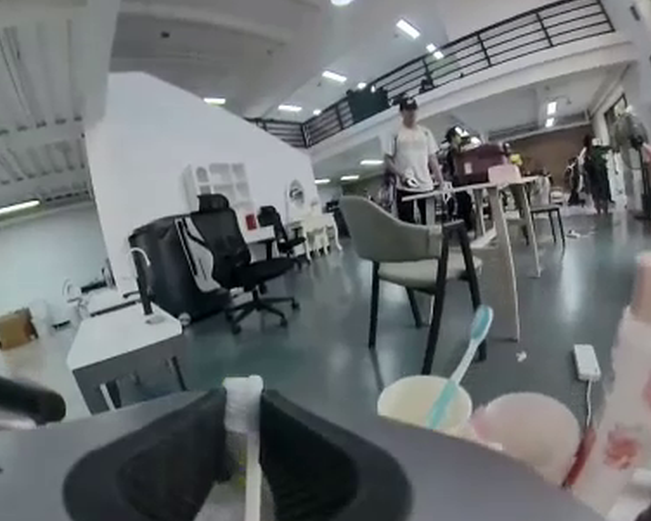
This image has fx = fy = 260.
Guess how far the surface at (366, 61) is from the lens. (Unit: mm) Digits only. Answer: 6594
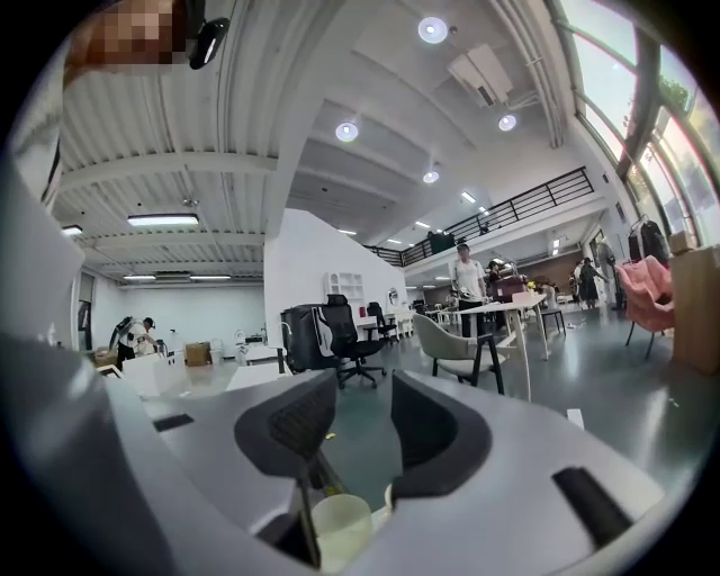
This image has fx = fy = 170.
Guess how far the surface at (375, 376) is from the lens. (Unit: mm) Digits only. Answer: 2123
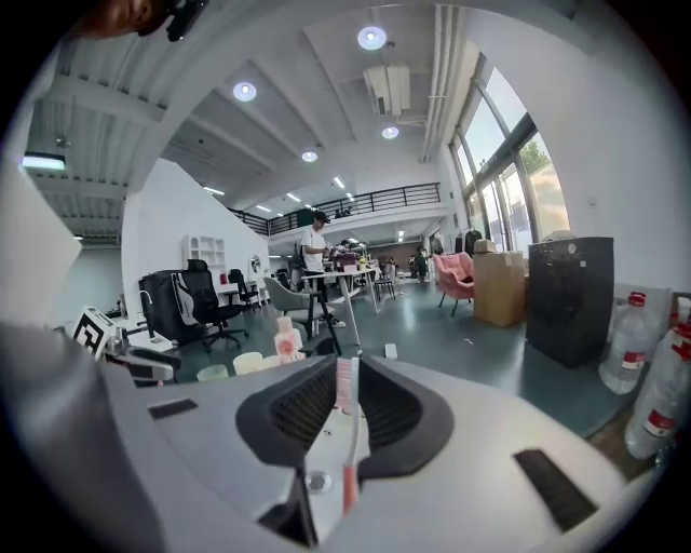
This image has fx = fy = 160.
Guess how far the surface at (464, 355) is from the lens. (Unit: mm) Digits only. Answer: 1116
